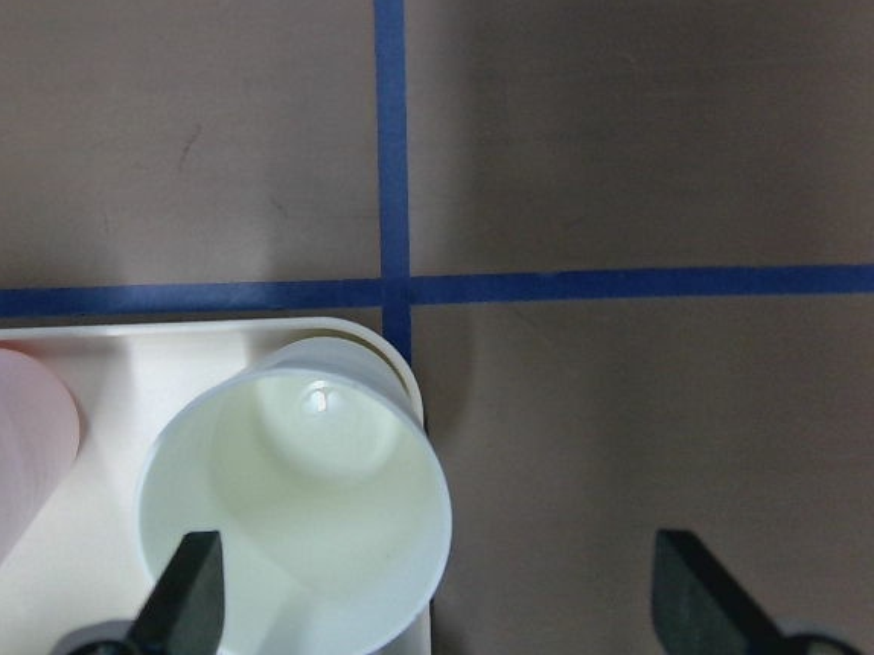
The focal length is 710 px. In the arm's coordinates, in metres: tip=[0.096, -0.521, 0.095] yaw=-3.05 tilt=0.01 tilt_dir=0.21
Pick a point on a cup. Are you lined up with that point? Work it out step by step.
Cup: pixel (303, 457)
Going straight down, the gripper lands at: (442, 522)
Offset right in the picture ≈ -0.045 m
Offset up in the picture ≈ -0.012 m (measured in the arm's xy plane; from this camera angle, the point appears above the landing spot)
Picture right, in the arm's axes = (cos(yaw), sin(yaw)) = (cos(-3.05), sin(-3.05)) = (-0.996, -0.091)
Picture up, in the arm's axes = (-sin(yaw), cos(yaw)) = (0.091, -0.996)
Move = offset right * picture right + offset up * picture up = -0.045 * (-0.996, -0.091) + (-0.012) * (0.091, -0.996) = (0.044, 0.016) m
New position = tip + move = (0.096, -0.521) + (0.044, 0.016) = (0.140, -0.505) m
Length of the move = sqrt(0.044^2 + 0.016^2) = 0.047 m
Lined up (within 0.02 m)? 0.047 >= 0.02, so no
